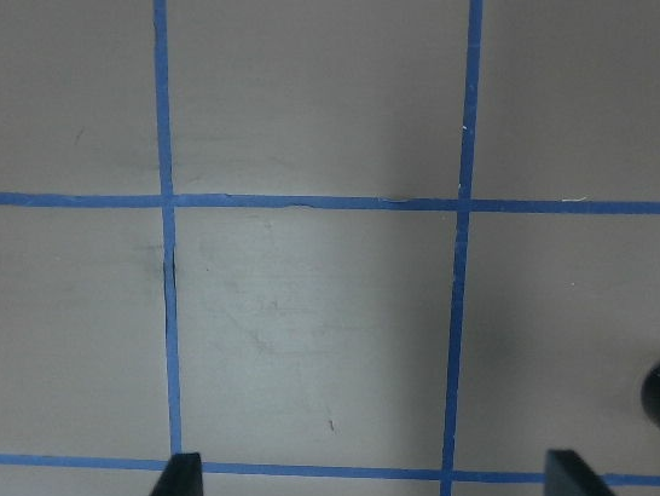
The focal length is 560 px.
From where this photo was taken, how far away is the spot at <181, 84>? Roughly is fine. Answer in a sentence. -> Seen from the camera, the spot at <181, 84> lies at a depth of 44cm.
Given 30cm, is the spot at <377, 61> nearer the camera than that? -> no
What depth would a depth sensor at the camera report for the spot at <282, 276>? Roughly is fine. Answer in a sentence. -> The spot at <282, 276> is at a depth of 46cm.
